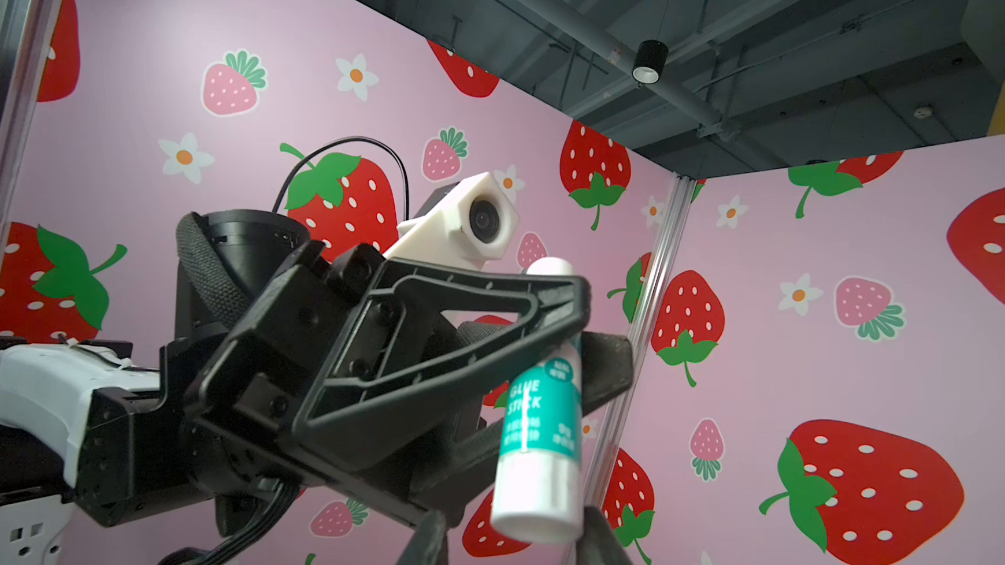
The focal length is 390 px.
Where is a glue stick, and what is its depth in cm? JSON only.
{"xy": [537, 490], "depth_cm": 7.7}
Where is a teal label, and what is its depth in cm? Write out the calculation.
Position in the image: (544, 397)
Edges: (509, 396), (579, 403)
Apparent size = sqrt((579 - 509)^2 + (403 - 396)^2) = 70 px
Real size: about 1.7 cm
Distance from the camera = focal length * real size / apparent size = 390 * 1.7 / 70 = 9.5 cm
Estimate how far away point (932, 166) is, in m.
0.487
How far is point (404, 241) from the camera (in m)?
0.168
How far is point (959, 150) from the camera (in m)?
0.468
